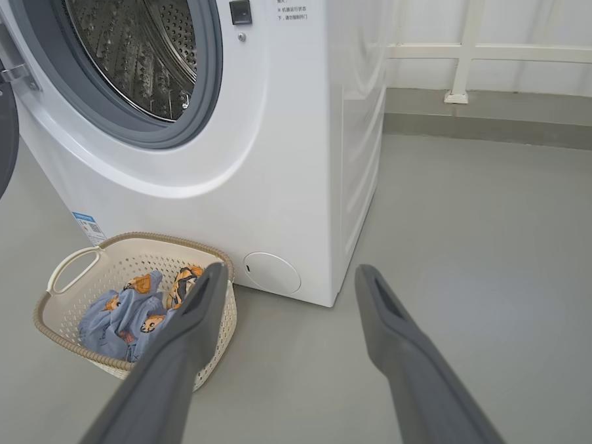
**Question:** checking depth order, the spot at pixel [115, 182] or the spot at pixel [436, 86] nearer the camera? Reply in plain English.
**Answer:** The spot at pixel [115, 182] is closest.

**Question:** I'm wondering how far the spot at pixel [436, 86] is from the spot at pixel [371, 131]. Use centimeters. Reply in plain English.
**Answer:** Approximately 68 centimeters.

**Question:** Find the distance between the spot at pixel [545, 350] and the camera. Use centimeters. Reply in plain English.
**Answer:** I'd estimate 49 centimeters.

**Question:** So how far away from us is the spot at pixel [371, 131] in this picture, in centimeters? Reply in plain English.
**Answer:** Close to 60 centimeters.

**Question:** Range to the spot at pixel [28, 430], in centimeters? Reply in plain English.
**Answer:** The depth is 44 centimeters.

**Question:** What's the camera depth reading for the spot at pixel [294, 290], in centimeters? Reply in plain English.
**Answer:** Its depth is about 55 centimeters.

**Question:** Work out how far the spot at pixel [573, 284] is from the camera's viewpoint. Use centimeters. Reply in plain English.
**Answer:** Looks like 57 centimeters.

